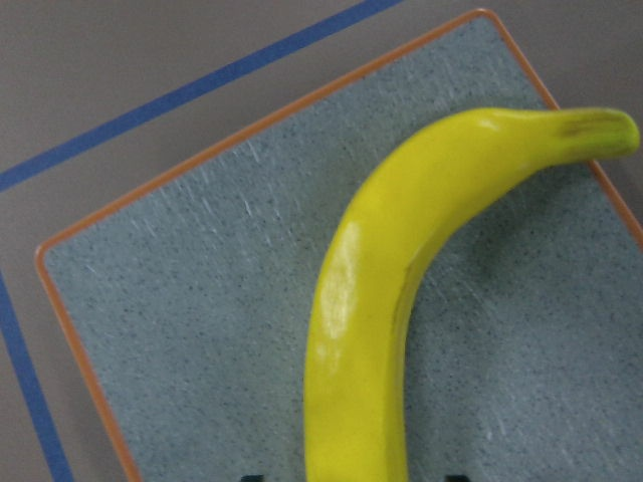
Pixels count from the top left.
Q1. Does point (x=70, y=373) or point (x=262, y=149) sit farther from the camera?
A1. Point (x=70, y=373)

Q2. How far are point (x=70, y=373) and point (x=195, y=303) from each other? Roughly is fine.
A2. ~104 millimeters

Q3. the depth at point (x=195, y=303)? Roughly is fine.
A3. ~187 millimeters

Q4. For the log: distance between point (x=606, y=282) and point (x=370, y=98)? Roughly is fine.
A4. ~116 millimeters

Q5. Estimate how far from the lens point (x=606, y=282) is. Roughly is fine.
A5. ~178 millimeters

